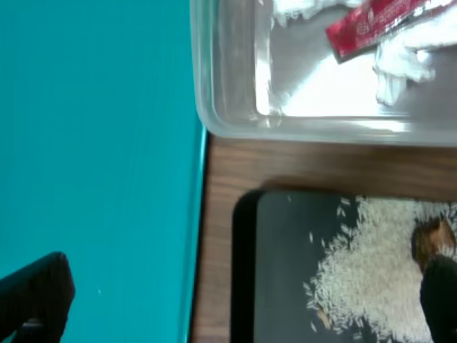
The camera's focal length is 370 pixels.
Would a 0.1 metres advance of the TCP along its approach vector fall short of the teal tray seen at (73, 133)? Answer: Yes.
In this wrist-cam shot, is the teal tray seen at (73, 133) on the left or the right side of the fingers? Answer: The teal tray seen at (73, 133)? left.
